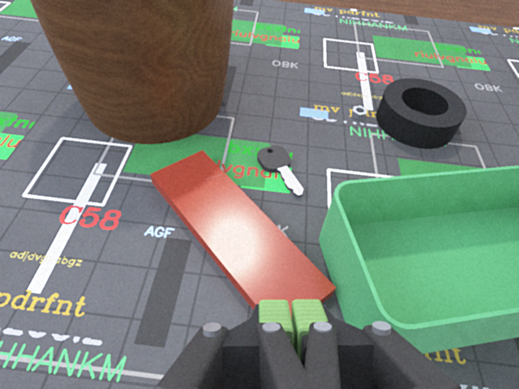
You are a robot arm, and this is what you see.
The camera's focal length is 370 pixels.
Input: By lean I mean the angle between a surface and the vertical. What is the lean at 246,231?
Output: About 90°.
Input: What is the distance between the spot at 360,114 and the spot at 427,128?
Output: About 4.6 cm.
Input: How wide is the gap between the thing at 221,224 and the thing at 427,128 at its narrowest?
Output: About 11.8 cm.
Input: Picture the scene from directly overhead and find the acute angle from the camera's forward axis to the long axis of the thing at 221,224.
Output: About 43°.
